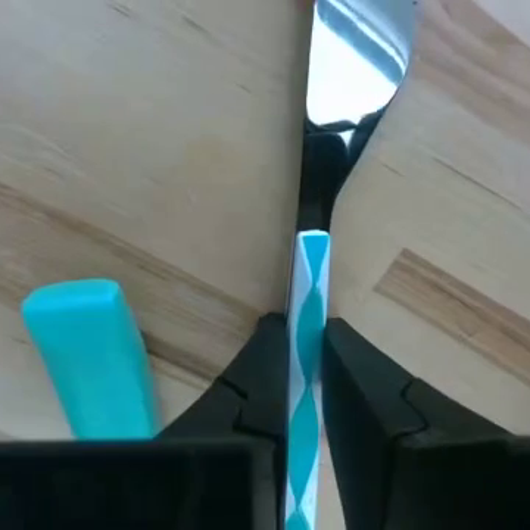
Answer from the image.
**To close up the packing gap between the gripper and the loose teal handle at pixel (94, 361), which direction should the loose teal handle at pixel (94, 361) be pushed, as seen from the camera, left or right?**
Right.

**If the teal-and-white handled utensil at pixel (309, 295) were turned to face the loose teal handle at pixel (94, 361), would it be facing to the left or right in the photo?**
Left.

